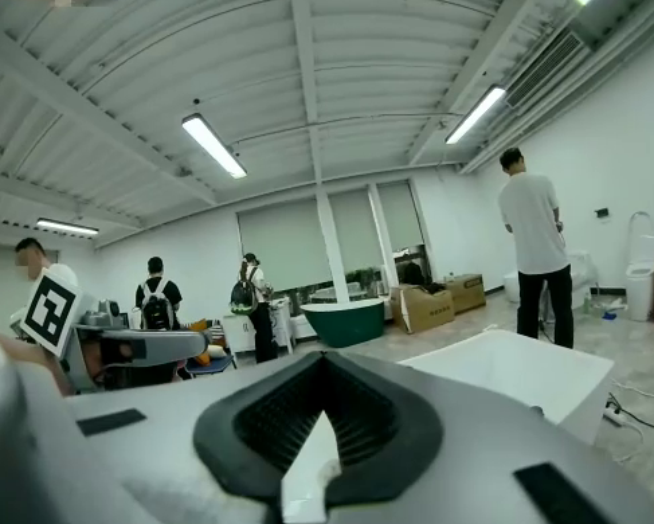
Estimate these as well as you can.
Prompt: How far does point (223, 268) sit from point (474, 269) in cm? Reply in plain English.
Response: The straight-line distance between point (474, 269) and point (223, 268) is 454 cm.

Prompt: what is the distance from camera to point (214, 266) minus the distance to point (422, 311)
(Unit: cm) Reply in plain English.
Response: From the viewpoint, point (214, 266) is farther than point (422, 311) by approximately 71 cm.

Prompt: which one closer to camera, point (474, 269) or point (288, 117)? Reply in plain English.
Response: Between point (474, 269) and point (288, 117), the one closer to the camera is point (288, 117).

